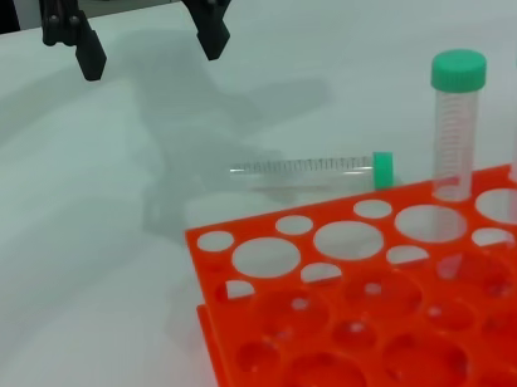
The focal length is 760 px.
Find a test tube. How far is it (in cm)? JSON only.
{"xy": [457, 69], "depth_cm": 30.1}
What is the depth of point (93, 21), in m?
0.787
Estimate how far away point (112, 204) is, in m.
0.496
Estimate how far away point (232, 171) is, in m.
0.511
